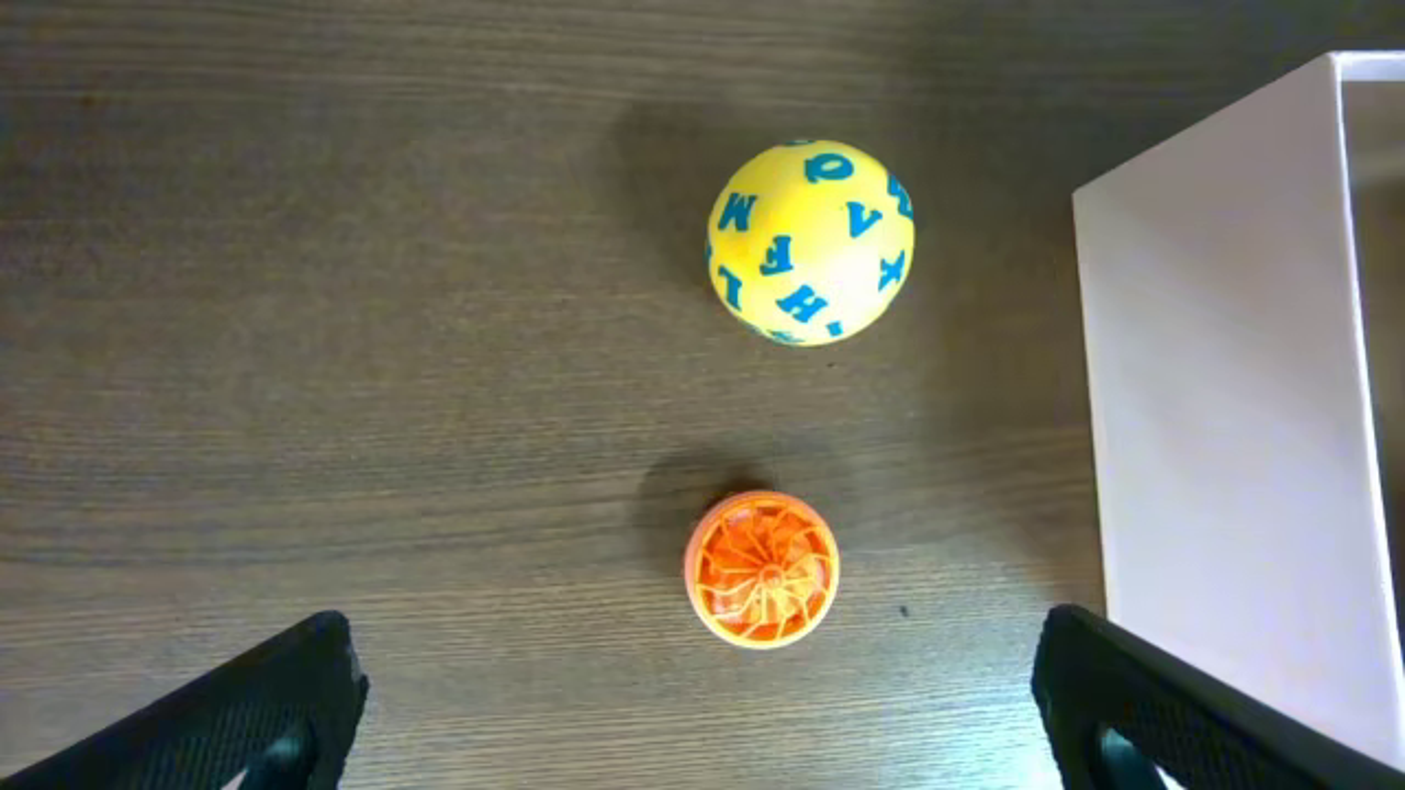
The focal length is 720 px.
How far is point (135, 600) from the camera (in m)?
0.235
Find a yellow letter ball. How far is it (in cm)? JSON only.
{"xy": [813, 231], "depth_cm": 20.4}
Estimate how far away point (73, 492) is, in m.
0.235
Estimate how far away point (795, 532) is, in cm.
23.7
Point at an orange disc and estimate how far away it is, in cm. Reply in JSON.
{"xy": [762, 551], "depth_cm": 23.3}
